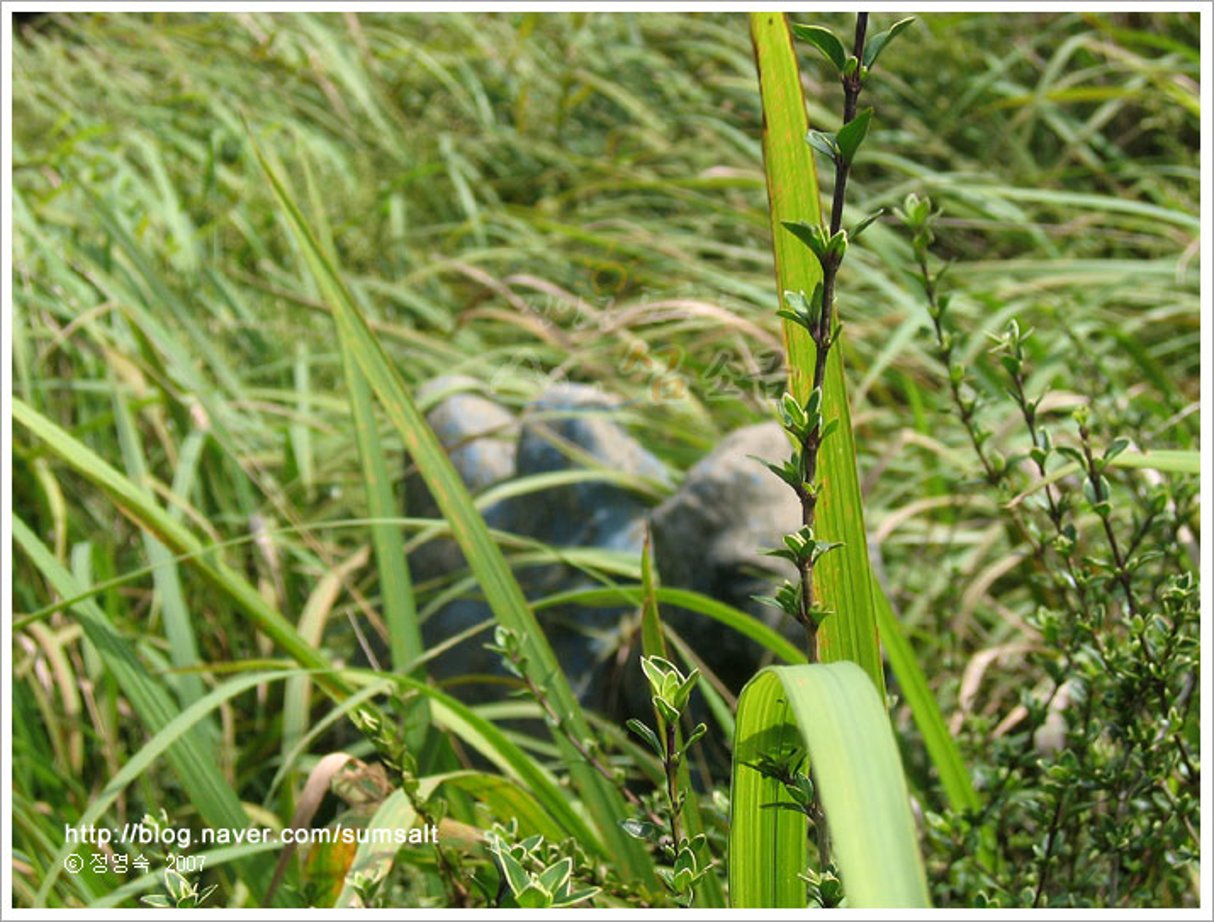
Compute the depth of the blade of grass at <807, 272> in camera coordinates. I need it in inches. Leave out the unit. 21
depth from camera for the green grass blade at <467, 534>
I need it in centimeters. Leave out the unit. 62
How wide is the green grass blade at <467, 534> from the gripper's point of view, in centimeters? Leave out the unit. 1
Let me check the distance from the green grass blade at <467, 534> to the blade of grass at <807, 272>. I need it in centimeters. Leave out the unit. 17
